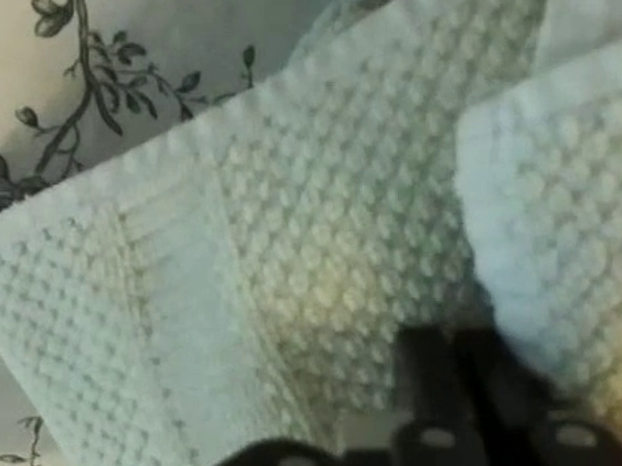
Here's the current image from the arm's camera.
Point (321, 361) — depth? Answer in cm. No need to be exact. Number only. Answer: 17
Give me the depth of point (521, 209). Answer in cm. No need to be exact. Number only. Answer: 14
Now find how far point (23, 212) is from point (513, 38). Answer in cm. No need to be exact. Number only. Answer: 10
Give me the direct distance from point (260, 172) to point (211, 354). Answer in cm. No need to be exact. Number only. Answer: 3
what depth is point (260, 172) at
Answer in cm. No need to be exact. Number only. Answer: 17
Please determine whether point (421, 263) is closer to the camera than point (23, 212). True or false? Answer: true
